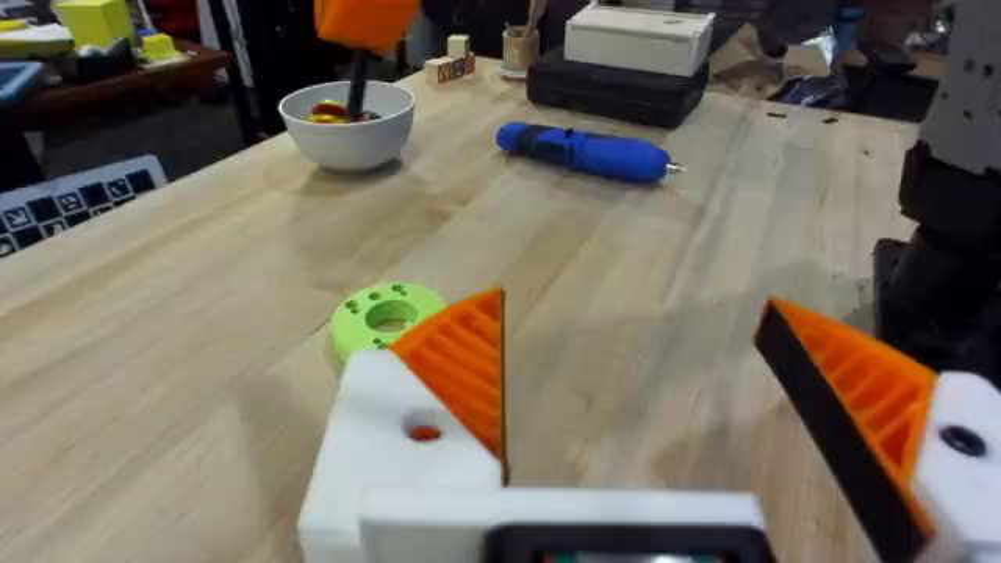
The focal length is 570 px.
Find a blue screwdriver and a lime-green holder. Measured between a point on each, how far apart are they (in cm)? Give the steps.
Blue screwdriver: pixel (587, 150), depth ≈ 64.0 cm
Lime-green holder: pixel (383, 318), depth ≈ 43.7 cm
Offset in the image plane ≈ 25.8 cm
Depth offset = 64.0 - 43.7 = 20.3 cm
Distance = sqrt(offset in the image plane^2 + depth offset^2) = sqrt(25.8^2 + 20.3^2) = 32.8 cm
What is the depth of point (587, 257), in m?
0.522
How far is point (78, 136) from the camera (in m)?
2.993
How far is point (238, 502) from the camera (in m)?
0.318
